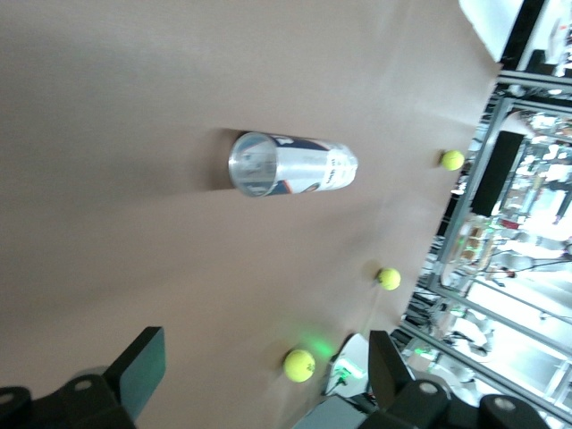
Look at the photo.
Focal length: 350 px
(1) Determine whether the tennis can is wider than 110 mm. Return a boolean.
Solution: false
